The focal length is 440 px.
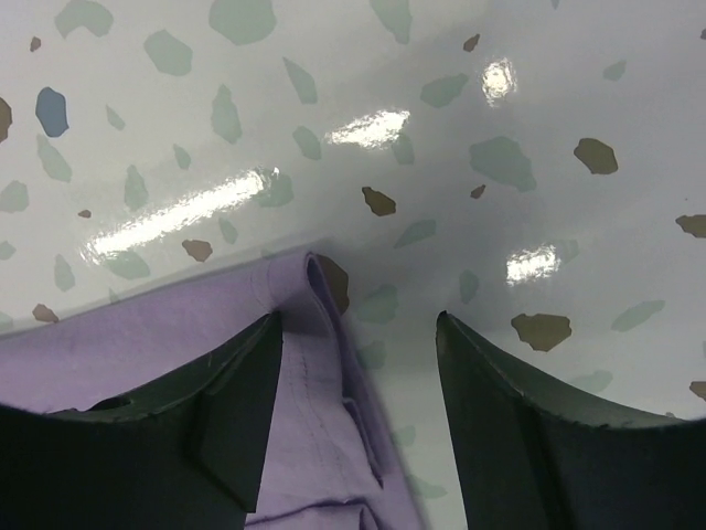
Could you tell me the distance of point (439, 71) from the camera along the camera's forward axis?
125 millimetres

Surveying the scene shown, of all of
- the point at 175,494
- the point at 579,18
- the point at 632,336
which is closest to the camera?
the point at 175,494

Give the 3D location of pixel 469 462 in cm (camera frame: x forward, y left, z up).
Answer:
(10.6, -2.6, -4.7)

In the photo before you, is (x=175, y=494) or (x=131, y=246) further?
(x=131, y=246)

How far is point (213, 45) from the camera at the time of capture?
131 mm

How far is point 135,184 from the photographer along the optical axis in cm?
15.1

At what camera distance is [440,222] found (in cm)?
14.0

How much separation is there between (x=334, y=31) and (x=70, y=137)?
0.098 meters

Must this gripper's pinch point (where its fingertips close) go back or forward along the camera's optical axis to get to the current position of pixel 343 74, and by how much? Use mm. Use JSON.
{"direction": "back", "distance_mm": 21}

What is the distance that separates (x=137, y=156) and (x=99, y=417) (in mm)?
112

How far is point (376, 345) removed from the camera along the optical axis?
160mm

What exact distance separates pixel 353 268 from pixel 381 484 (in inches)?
3.71

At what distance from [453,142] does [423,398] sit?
94 mm

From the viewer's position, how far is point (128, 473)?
5.5 centimetres

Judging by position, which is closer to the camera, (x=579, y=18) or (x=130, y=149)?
(x=579, y=18)

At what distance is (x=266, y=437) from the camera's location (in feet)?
0.413

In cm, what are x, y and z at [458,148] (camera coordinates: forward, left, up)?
(13.2, -2.9, 3.7)

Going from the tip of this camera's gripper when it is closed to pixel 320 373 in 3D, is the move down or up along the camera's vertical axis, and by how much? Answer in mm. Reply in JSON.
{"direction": "down", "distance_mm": 20}

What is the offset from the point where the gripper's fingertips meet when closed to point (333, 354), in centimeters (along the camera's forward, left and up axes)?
(1.0, 0.9, -1.2)

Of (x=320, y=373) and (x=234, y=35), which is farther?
(x=320, y=373)

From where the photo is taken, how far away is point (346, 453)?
0.568 feet

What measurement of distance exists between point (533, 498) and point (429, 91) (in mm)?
107

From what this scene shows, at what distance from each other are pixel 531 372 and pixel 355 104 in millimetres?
90

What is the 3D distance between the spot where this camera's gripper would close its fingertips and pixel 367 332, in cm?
1.1

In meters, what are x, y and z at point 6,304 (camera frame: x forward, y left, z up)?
(0.178, 0.148, -0.013)

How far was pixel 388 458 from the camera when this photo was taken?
17.7cm

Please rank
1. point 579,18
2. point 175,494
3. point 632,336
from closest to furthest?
point 175,494, point 579,18, point 632,336
